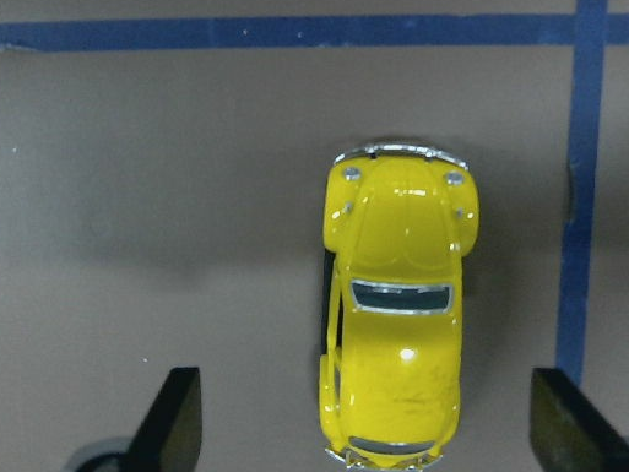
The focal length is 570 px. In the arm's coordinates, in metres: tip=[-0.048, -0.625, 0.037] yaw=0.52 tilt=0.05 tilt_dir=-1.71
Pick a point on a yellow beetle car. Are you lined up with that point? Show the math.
Yellow beetle car: pixel (400, 313)
Where the gripper would land: (361, 368)
Gap right in the image ≈ 0.012 m
Gap up in the image ≈ 0.017 m
Image right, in the arm's axes = (cos(yaw), sin(yaw)) = (cos(0.52), sin(0.52)) = (0.868, 0.497)
Image up, in the arm's axes = (-sin(yaw), cos(yaw)) = (-0.497, 0.868)
Move = gap right * image right + gap up * image up = 0.012 * (0.868, 0.497) + 0.017 * (-0.497, 0.868) = (0.002, 0.021) m
Target = tip + move = (-0.048, -0.625) + (0.002, 0.021) = (-0.046, -0.604) m
Length of the move = sqrt(0.002^2 + 0.021^2) = 0.021 m
Lined up (within 0.02 m)? 0.021 >= 0.02, so no
